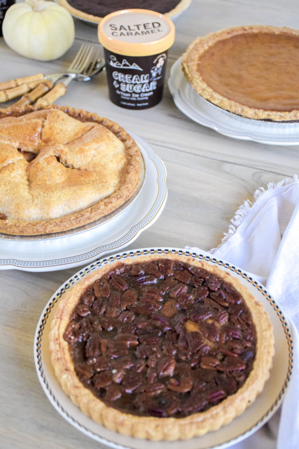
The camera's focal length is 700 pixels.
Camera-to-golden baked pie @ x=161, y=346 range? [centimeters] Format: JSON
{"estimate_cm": 66.7}
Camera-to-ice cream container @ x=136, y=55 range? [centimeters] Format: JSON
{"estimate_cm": 94.0}
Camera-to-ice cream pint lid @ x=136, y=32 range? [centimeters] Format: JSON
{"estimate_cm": 95.8}
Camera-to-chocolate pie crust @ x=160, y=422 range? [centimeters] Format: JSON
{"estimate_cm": 60.9}
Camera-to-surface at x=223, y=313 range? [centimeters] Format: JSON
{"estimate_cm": 68.9}
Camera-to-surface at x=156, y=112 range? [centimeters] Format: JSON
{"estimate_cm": 102.6}
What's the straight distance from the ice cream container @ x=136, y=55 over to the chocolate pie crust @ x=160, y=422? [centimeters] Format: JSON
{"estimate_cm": 51.8}
